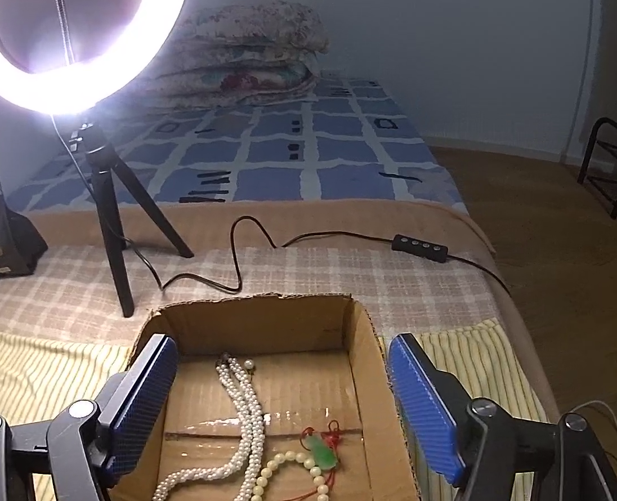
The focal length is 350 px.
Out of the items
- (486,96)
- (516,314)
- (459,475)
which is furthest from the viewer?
(486,96)

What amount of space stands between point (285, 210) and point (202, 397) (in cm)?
29.6

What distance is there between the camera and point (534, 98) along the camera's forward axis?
1.345m

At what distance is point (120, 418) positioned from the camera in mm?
69

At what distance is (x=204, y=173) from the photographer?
24.55 inches

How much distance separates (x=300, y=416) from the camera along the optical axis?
24.5 cm

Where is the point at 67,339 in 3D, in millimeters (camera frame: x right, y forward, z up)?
(-258, 299, -97)

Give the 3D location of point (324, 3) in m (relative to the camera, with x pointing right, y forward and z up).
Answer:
(0.087, 1.174, 1.025)

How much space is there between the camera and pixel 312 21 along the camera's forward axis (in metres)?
0.867

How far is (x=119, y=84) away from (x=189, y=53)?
2.589ft

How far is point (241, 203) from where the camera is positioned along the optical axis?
50.0cm

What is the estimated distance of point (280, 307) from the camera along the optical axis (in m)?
0.270

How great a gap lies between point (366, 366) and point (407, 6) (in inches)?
58.97

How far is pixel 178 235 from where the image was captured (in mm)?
401

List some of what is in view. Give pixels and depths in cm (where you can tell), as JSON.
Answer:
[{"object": "shallow cardboard box", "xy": [256, 323], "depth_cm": 27.6}, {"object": "cream bead bracelet", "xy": [290, 498]}, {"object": "black tripod", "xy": [110, 233], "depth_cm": 31.6}, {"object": "green pendant", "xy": [324, 453], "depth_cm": 21.7}, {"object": "long pearl necklace", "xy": [242, 442]}]

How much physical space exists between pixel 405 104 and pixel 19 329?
1.591 meters

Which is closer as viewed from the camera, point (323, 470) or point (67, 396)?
point (323, 470)

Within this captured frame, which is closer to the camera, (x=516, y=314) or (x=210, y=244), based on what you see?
(x=516, y=314)
